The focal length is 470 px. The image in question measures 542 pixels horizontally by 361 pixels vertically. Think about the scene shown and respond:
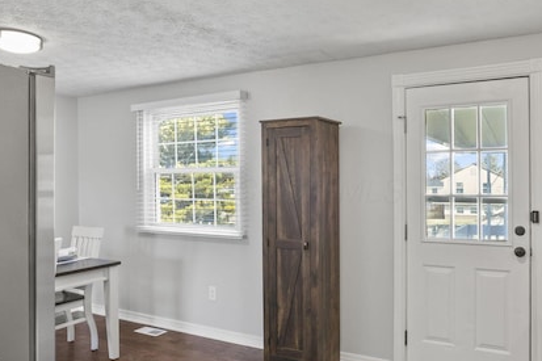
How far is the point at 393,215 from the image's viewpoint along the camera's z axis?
331cm

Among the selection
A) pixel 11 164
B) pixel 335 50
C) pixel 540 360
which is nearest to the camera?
pixel 11 164

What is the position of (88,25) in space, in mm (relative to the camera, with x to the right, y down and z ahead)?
(-1058, -908, 2922)

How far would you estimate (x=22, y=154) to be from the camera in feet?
5.13

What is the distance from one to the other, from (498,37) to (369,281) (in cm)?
187

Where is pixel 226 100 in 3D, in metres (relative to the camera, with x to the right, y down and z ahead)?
(-0.37, -0.68, 4.10)

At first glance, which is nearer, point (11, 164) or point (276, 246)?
point (11, 164)

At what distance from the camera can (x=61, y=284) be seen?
354cm

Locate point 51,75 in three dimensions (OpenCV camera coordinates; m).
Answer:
(-0.72, -0.35, 1.65)

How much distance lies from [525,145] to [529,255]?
0.69 metres

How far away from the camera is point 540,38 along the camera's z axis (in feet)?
9.14

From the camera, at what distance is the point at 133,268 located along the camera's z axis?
4864mm

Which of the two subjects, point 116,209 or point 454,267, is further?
point 116,209

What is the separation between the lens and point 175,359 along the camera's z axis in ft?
12.3

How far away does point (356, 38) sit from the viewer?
303 centimetres

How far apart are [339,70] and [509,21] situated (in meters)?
1.28

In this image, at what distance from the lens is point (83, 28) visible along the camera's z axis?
2972mm

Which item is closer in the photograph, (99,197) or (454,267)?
(454,267)

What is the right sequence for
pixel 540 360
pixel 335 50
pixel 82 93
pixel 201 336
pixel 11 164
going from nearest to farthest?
pixel 11 164 → pixel 540 360 → pixel 335 50 → pixel 201 336 → pixel 82 93

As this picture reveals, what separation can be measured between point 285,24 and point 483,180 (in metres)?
1.60

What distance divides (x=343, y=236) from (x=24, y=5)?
2.42m

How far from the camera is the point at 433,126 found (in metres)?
3.15

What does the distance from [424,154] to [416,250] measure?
67 cm
